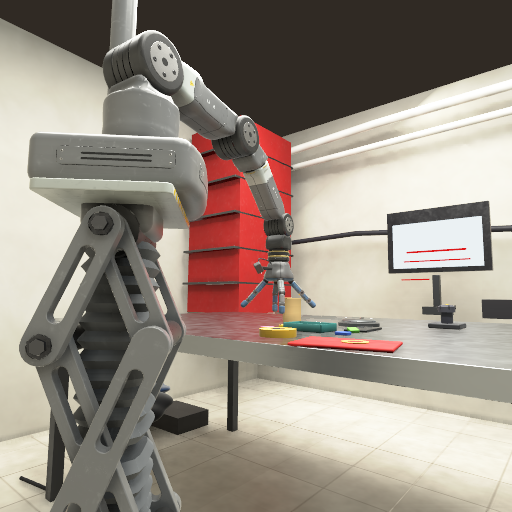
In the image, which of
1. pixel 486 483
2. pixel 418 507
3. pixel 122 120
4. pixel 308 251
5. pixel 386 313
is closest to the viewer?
pixel 122 120

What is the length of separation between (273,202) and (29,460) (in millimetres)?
1978

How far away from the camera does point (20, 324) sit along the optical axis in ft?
7.714

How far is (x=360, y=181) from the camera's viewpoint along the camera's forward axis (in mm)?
3472

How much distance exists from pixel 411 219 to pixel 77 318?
2460 mm

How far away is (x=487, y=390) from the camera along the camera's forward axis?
0.593 m

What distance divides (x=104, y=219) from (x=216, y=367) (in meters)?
3.269

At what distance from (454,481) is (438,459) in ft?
0.814

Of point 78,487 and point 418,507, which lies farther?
point 418,507

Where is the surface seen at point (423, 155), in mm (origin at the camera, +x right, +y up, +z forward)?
(1369, 821, 3134)

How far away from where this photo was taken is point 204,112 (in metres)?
0.768

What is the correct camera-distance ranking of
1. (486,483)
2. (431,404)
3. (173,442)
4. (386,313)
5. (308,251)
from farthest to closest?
(308,251) > (386,313) > (431,404) > (173,442) > (486,483)

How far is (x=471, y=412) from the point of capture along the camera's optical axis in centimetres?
276.3

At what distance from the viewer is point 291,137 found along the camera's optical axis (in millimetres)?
4016

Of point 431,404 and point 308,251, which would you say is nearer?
point 431,404

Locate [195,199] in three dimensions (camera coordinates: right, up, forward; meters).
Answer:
(-0.102, 0.095, 0.647)

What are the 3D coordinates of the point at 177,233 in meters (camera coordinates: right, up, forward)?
(-0.681, 0.195, 3.330)

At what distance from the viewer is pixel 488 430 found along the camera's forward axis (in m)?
2.497

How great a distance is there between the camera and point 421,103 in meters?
3.181

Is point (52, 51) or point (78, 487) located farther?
point (52, 51)

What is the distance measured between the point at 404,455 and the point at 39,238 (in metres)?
2.534

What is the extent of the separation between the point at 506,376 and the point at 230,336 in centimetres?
62.5

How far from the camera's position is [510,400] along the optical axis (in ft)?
1.881
